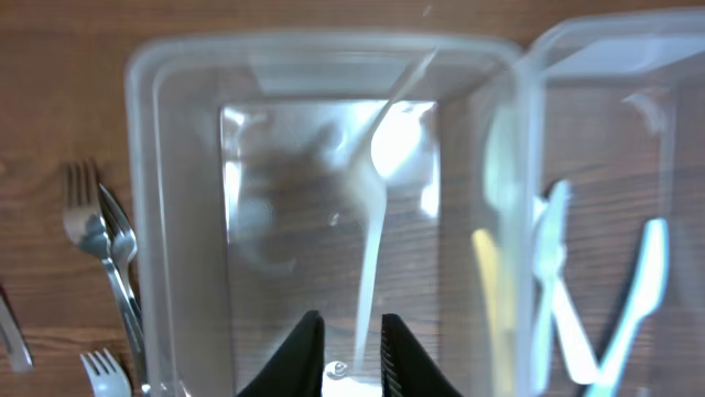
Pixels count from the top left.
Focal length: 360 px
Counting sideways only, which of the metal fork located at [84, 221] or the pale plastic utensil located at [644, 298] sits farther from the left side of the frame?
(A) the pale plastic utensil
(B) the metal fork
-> (A)
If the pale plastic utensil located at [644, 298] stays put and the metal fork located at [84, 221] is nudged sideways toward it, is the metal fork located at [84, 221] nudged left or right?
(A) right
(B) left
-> (A)
